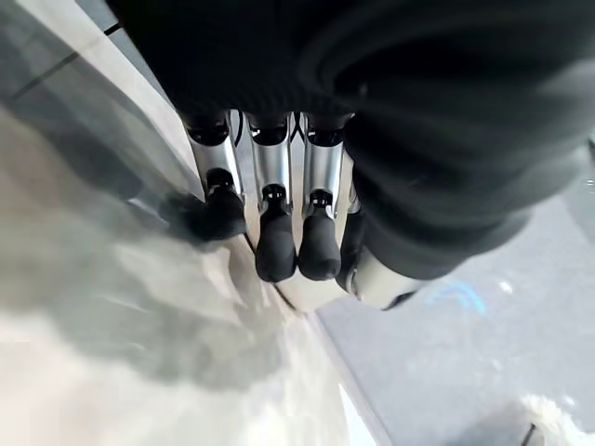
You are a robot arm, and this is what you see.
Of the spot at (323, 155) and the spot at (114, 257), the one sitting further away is the spot at (323, 155).
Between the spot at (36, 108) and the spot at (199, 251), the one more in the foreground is the spot at (36, 108).
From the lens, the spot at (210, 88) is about 3 inches away.
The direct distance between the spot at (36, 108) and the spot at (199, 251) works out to 2 inches.
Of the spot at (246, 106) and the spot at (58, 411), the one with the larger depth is the spot at (246, 106).
